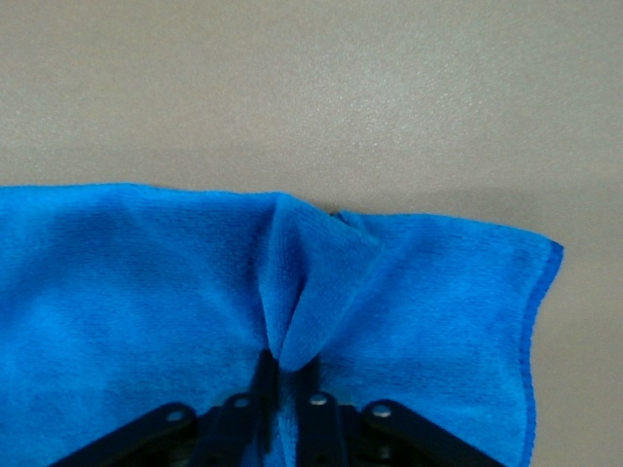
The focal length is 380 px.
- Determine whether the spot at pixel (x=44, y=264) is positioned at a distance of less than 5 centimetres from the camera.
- No
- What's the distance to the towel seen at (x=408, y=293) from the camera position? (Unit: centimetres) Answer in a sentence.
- The towel seen at (x=408, y=293) appears at a camera distance of 13.5 centimetres.
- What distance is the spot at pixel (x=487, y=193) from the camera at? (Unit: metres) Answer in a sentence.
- The camera is separated from the spot at pixel (x=487, y=193) by 0.137 metres.
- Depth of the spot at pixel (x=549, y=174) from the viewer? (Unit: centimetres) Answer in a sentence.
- Relative to the camera, the spot at pixel (x=549, y=174) sits at a depth of 13.6 centimetres.
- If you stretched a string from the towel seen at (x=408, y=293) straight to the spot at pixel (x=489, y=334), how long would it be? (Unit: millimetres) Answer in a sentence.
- The actual distance between the towel seen at (x=408, y=293) and the spot at pixel (x=489, y=334) is close to 34 millimetres.
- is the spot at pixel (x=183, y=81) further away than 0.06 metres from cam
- Yes
